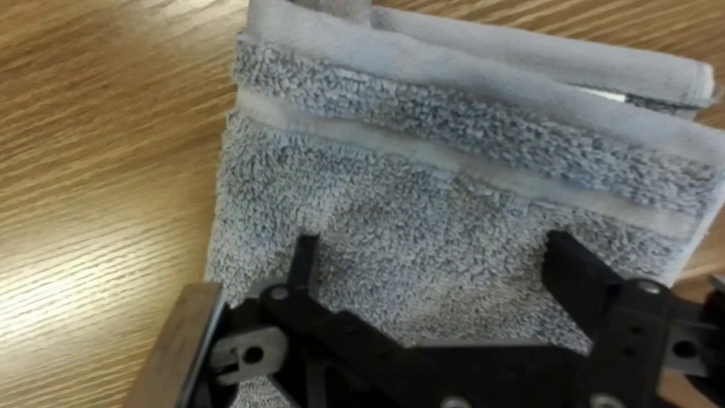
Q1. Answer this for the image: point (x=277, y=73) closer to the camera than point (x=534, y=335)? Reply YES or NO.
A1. YES

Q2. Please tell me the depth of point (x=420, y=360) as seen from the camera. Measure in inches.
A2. 3.1 inches

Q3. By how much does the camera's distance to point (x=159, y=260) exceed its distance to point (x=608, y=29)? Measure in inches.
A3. 1.5 inches

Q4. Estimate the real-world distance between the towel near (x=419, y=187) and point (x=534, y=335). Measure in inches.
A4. 3.0 inches

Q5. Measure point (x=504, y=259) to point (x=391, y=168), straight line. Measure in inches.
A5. 2.2 inches

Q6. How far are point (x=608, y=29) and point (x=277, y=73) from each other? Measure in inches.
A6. 4.4 inches

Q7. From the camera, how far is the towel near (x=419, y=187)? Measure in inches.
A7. 5.9 inches

